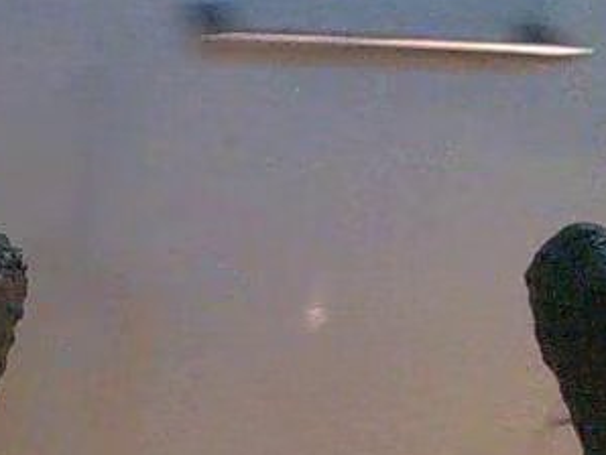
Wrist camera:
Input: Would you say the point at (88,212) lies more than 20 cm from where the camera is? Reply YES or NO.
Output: YES
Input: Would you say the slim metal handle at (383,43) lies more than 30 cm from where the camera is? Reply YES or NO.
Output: YES
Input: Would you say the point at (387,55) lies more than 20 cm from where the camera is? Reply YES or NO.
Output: YES
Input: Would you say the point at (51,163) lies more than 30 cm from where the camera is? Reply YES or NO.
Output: YES
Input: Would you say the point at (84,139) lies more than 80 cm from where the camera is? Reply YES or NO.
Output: NO
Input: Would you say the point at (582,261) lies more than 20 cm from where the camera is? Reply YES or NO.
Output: NO
